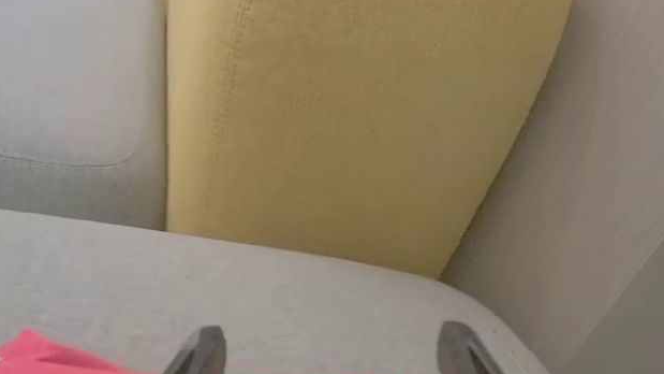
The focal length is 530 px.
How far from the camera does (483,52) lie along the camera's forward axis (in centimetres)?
47.9

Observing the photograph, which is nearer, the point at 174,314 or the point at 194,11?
the point at 174,314

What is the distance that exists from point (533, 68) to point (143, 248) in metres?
0.37

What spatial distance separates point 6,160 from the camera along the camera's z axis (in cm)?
48.4

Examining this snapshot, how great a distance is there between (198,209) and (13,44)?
32.3 centimetres

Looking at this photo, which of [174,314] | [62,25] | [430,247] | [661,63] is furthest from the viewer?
[62,25]

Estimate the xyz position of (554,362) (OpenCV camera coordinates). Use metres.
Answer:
(0.206, 0.160, 0.469)

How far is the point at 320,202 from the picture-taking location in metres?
0.51

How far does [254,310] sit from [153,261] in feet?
0.25

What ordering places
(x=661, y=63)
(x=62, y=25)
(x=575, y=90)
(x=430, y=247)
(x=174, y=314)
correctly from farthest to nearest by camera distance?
(x=62, y=25) → (x=430, y=247) → (x=575, y=90) → (x=661, y=63) → (x=174, y=314)

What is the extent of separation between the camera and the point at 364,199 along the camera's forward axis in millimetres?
518

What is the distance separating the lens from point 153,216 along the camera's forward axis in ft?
1.86

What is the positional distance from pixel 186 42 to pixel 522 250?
1.301 ft

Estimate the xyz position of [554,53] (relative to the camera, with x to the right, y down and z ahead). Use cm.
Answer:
(19.7, -11.6, 50.4)

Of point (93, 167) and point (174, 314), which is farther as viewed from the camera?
point (93, 167)

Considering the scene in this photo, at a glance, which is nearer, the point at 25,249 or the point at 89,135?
the point at 25,249

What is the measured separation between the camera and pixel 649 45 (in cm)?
45.3

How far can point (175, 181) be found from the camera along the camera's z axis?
55.2 centimetres

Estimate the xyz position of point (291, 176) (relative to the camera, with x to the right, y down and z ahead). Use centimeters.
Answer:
(-3.7, -0.8, 49.2)

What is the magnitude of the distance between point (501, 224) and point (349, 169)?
178mm

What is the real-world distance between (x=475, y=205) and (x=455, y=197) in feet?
0.12

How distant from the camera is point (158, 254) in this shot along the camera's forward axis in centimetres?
35.2

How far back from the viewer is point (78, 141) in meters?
0.53
